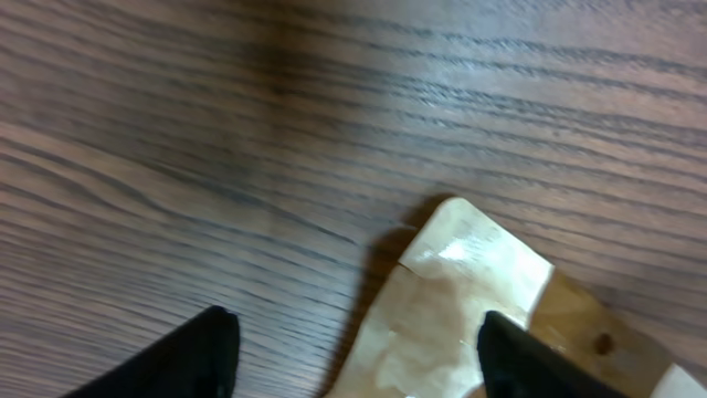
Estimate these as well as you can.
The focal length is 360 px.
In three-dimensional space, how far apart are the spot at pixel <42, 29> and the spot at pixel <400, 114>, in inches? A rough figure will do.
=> 4 in
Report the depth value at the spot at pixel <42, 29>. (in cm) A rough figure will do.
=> 10 cm
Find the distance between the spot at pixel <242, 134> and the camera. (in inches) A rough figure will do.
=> 4 in
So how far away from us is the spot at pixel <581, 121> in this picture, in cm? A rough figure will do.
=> 11 cm
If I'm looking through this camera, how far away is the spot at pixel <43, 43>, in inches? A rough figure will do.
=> 4 in
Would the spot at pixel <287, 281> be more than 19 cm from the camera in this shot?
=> No
